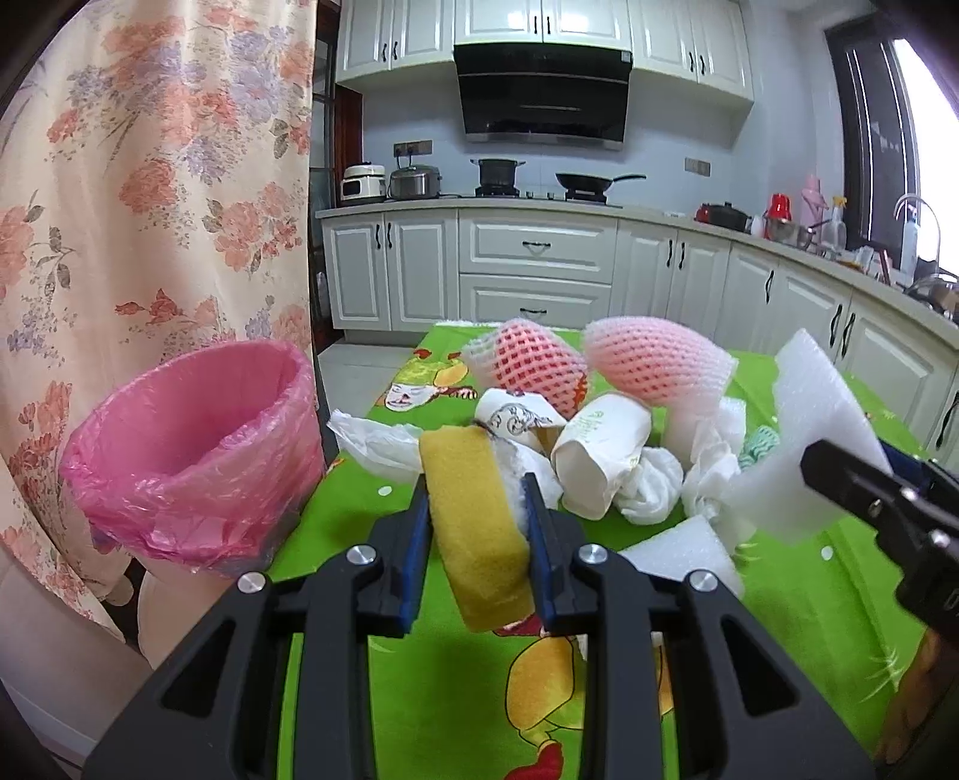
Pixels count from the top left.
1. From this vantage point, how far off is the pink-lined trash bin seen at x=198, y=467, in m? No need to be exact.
0.15
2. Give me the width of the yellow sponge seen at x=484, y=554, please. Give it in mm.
22
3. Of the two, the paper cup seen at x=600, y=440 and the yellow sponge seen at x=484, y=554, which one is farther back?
paper cup
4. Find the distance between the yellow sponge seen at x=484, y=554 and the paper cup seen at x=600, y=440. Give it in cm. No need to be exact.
15
